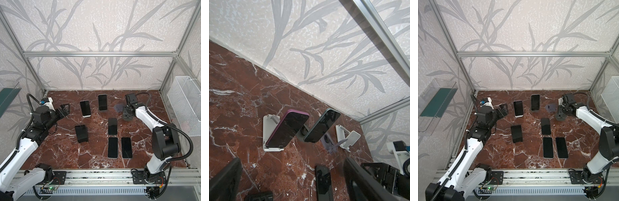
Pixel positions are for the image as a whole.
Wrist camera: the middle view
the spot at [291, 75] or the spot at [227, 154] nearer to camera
The spot at [227, 154] is nearer.
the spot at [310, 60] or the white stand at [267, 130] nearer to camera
The white stand at [267, 130] is nearer.
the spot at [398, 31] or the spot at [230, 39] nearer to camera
The spot at [230, 39] is nearer.
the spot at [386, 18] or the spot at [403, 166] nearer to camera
The spot at [403, 166] is nearer.
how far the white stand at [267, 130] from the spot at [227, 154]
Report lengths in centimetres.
Roughly 12.4 centimeters in a straight line.
